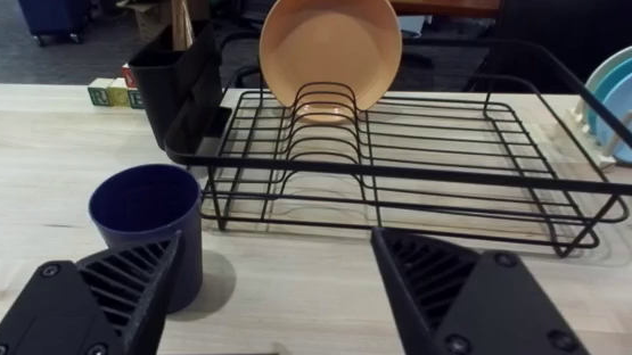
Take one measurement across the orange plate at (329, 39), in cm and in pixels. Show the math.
Real size: about 17.3 cm
Edge pixels: (261, 60), (399, 60)
Apparent size = 399 - 261 = 138 px
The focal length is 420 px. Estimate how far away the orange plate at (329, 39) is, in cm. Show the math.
Depth = focal length * real size / apparent size = 420 * 17.3 / 138 = 52.7 cm
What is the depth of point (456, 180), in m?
0.32
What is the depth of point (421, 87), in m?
2.56
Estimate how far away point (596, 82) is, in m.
0.46
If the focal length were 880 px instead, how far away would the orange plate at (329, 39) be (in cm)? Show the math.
Depth = focal length * real size / apparent size = 880 * 17.3 / 138 = 110.3 cm
